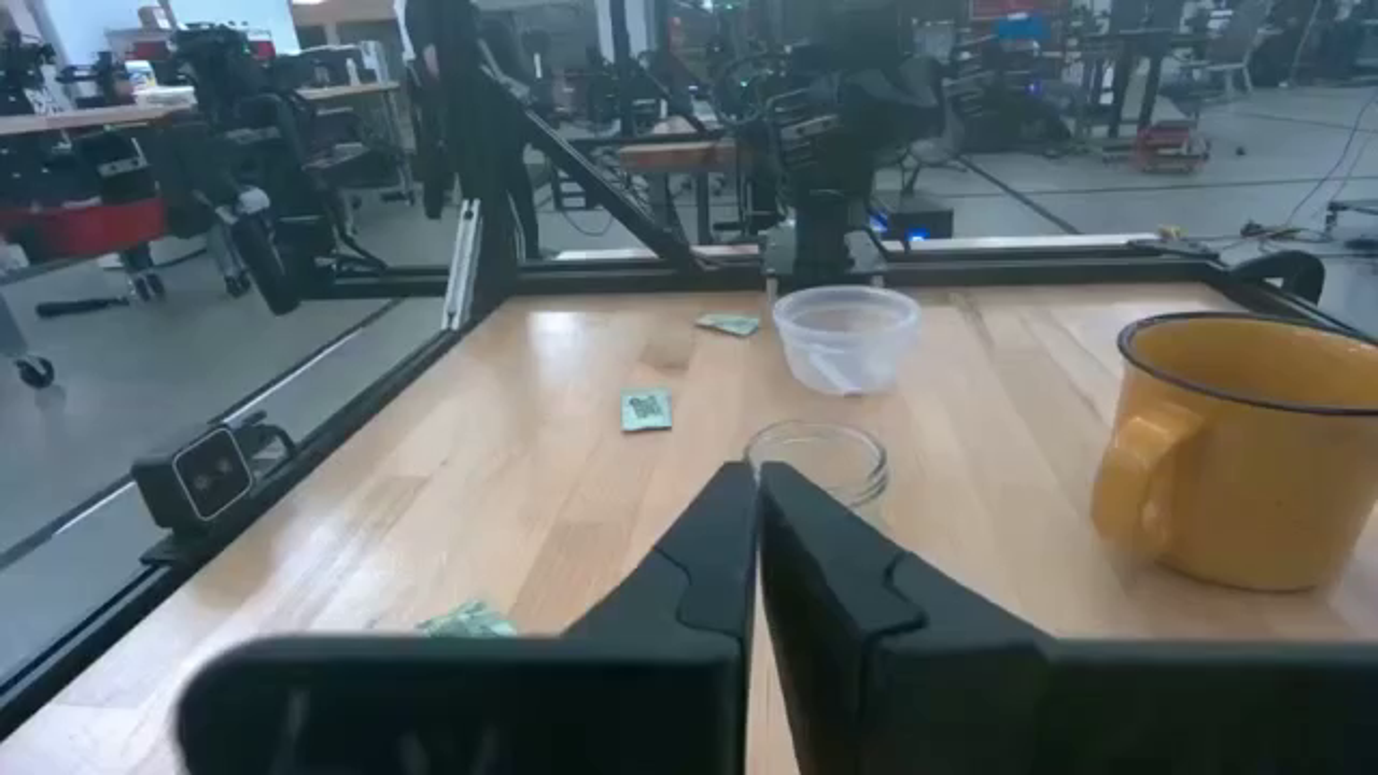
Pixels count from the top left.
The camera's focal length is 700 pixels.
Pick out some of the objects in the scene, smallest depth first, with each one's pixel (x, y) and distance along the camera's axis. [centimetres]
yellow enamel mug: [1243, 448], 27.3 cm
small green packet: [476, 618], 31.4 cm
clear glass jar: [849, 463], 35.6 cm
black camera: [194, 481], 37.4 cm
clear plastic bowl: [838, 341], 47.5 cm
small green packet: [640, 410], 49.5 cm
small green packet: [741, 326], 62.9 cm
red plastic bin: [91, 231], 323.4 cm

